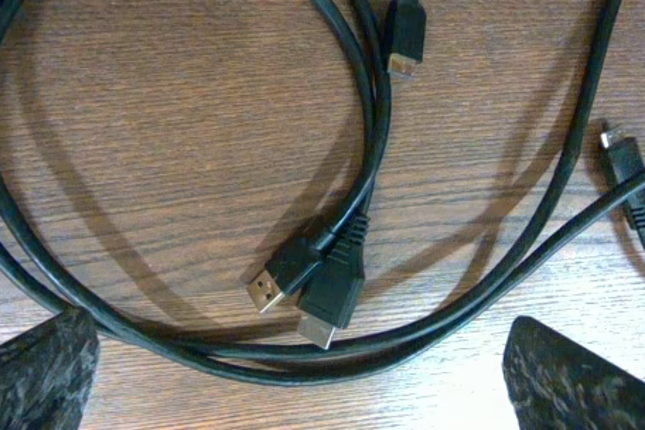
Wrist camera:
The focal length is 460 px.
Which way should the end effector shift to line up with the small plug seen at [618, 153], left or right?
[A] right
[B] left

A

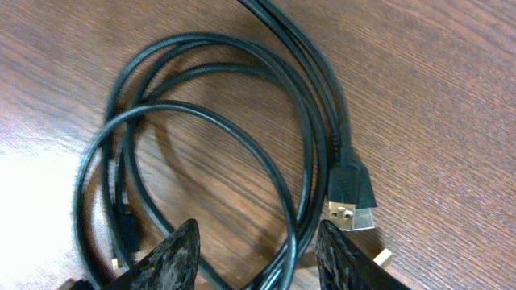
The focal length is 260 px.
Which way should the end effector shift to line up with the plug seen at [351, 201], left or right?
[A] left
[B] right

B

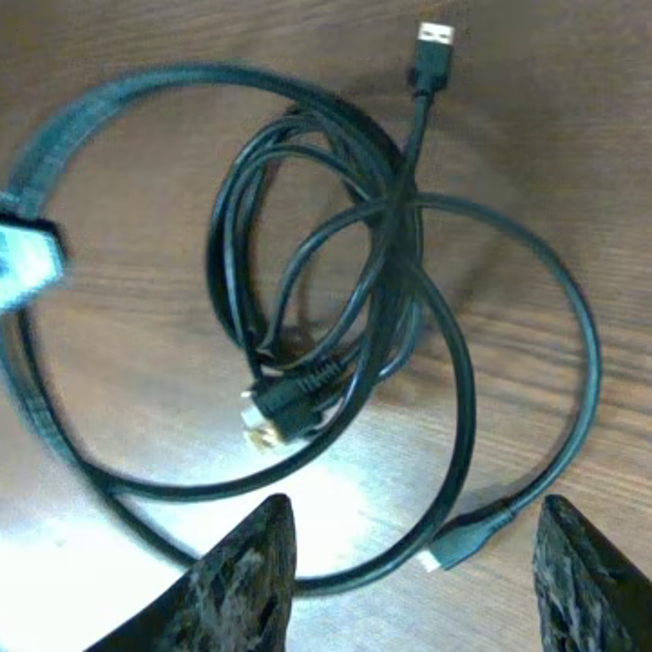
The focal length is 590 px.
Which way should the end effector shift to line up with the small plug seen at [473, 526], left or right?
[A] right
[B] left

A

